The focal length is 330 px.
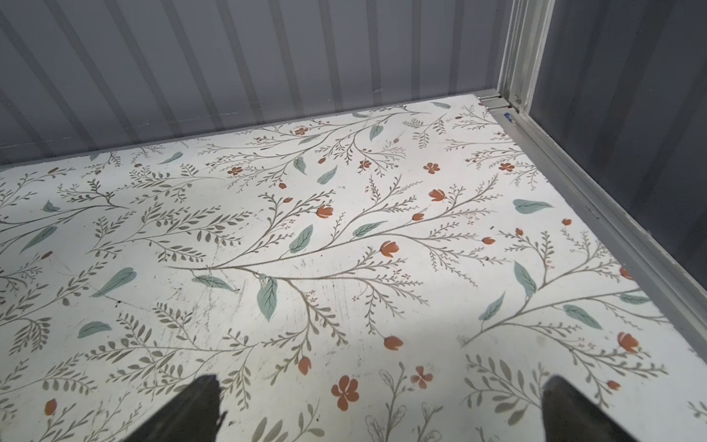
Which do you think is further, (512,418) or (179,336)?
(179,336)

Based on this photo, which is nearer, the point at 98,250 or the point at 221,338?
the point at 221,338

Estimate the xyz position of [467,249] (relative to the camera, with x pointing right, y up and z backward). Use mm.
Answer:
(92, -21, -254)

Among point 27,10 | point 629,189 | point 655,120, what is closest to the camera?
point 655,120

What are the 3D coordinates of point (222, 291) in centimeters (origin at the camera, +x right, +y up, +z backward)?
(-9.8, -4.9, -26.1)

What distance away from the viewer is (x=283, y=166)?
0.363 m

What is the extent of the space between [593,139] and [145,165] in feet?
1.675

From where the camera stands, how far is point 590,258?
232 millimetres

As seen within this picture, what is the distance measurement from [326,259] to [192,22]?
30.9cm

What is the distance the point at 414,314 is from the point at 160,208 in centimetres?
26.8

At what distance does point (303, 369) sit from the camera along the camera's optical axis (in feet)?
0.694

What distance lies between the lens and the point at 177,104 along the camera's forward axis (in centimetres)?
43.9

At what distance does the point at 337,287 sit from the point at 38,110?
1.482 feet

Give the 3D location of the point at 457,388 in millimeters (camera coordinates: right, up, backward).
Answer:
(62, -92, -189)

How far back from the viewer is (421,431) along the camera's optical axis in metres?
0.178

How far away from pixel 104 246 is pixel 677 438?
1.396 ft

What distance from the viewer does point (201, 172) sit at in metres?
0.373

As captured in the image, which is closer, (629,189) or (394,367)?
(394,367)

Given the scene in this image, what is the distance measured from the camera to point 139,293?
0.890 feet

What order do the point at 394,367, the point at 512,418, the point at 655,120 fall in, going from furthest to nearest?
the point at 655,120 → the point at 394,367 → the point at 512,418

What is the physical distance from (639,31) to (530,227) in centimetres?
19.6

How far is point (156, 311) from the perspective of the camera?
257 millimetres

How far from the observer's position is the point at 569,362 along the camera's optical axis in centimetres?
18.8
